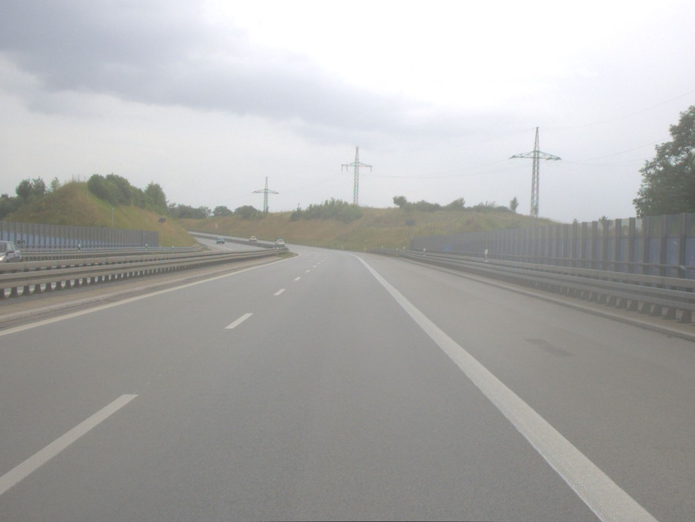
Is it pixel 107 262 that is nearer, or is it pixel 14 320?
pixel 14 320

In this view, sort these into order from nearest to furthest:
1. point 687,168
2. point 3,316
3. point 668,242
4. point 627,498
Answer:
1. point 627,498
2. point 3,316
3. point 668,242
4. point 687,168

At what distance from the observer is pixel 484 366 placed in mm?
18776

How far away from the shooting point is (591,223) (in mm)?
49361

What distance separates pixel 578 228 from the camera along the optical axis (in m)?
51.3

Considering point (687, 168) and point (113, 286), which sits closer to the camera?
point (113, 286)

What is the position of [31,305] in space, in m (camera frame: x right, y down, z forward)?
(-6.64, 0.93, 31.42)

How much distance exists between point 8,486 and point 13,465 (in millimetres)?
912

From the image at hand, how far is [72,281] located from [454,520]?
107ft

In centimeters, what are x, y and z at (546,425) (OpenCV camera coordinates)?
(167, 137, 1254)

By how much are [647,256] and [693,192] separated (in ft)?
18.3

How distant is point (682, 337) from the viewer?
2462 centimetres

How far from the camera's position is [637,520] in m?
8.21

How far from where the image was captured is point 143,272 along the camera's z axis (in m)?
52.9

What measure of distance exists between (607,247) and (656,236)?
7.77 metres

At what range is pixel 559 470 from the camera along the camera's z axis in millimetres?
10094

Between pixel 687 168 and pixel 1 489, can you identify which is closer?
pixel 1 489

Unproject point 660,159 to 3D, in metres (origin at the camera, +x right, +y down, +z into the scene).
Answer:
(10.21, -3.28, 48.41)

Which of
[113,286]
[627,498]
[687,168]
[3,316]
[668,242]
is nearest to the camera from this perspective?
[627,498]

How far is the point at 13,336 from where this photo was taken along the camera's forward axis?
23.8m

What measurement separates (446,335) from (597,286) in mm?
14121

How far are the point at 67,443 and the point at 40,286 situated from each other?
82.4 ft

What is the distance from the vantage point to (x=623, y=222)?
43.4m
